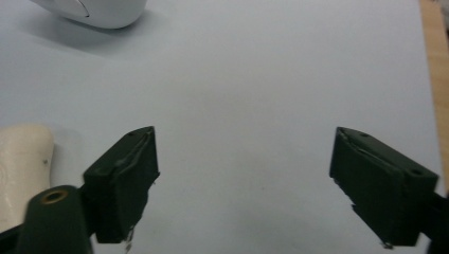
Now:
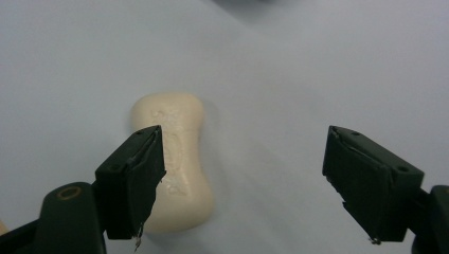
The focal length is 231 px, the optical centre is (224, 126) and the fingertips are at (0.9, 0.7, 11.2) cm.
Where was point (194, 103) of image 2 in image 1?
[32, 128]
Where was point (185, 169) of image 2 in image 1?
[10, 193]
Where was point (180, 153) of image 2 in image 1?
[4, 178]
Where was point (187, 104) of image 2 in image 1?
[20, 131]
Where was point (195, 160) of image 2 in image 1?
[29, 181]
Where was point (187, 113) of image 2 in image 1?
[18, 139]
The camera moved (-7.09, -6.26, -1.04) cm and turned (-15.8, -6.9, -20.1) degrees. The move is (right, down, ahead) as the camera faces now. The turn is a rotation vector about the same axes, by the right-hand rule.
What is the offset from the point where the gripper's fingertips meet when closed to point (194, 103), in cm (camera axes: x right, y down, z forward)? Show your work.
In image 1: (32, 128)
Lens distortion: small
With the camera's turn undone = (32, 128) rotated by (15.8, 6.9, 20.1) degrees = (84, 5)
Parallax in x = 84 - 194 = -110 px
Pixels from centre = 84 - 224 = -140 px
Depth = (focal length · move right - pixels from centre · move ahead) / parallax = (231 · (-7.09) - (-140) · (-1.04)) / (-110) = (-1637.79 - 145.6) / (-110) = -1783.39 / (-110) = 16.2 cm
Right of the camera = (x - centre x) · depth / focal length = (194 - 224) · 16.2 / 231 = -2.1 cm
Down from the camera = (y - centre y) · depth / focal length = (103 - 126) · 16.2 / 231 = -1.6 cm
From the fingertips = (right, down, depth) - fingertips = (-2.1, -1.6, 16.2) - (0.9, 0.7, 11.2) = (-3.0, -2.3, 5.0) cm
If I closed now, would that point be between the fingertips? no
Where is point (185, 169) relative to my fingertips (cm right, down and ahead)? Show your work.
In image 1: (10, 193)
Lens distortion: small
With the camera's turn undone = (10, 193) rotated by (15.8, 6.9, 20.1) degrees = (58, 61)
Parallax in x = 58 - 185 = -127 px
Pixels from centre = 58 - 224 = -166 px
Depth = (focal length · move right - pixels from centre · move ahead) / parallax = (231 · (-7.09) - (-166) · (-1.04)) / (-127) = (-1637.79 - 172.64) / (-127) = -1810.43 / (-127) = 14.3 cm
Right of the camera = (x - centre x) · depth / focal length = (185 - 224) · 14.3 / 231 = -2.4 cm
Down from the camera = (y - centre y) · depth / focal length = (169 - 126) · 14.3 / 231 = 2.7 cm
From the fingertips = (right, down, depth) - fingertips = (-2.4, 2.7, 14.3) - (0.9, 0.7, 11.2) = (-3.3, 2.0, 3.1) cm
If I closed now, would that point be between the fingertips? no
